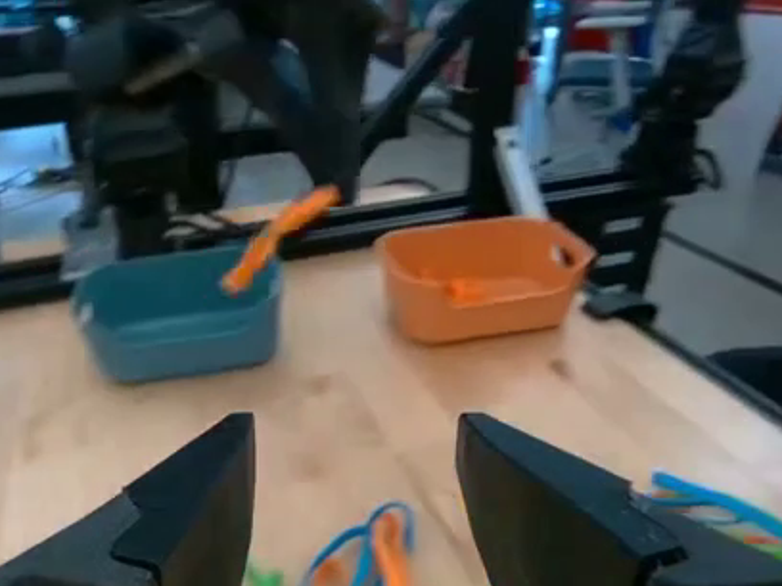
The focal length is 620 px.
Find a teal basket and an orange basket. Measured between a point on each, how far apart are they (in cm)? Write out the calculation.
Teal basket: at (165, 305), depth ≈ 52.1 cm
Orange basket: at (483, 276), depth ≈ 55.1 cm
Offset in the image plane ≈ 27.7 cm
Depth offset = 55.1 − 52.1 = 3.0 cm
Distance = √(offset in the image plane² + depth offset²) = √(27.7² + 3.0²) = 27.9 cm
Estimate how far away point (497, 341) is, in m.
0.482
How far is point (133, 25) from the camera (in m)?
0.252
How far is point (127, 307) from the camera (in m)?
0.512
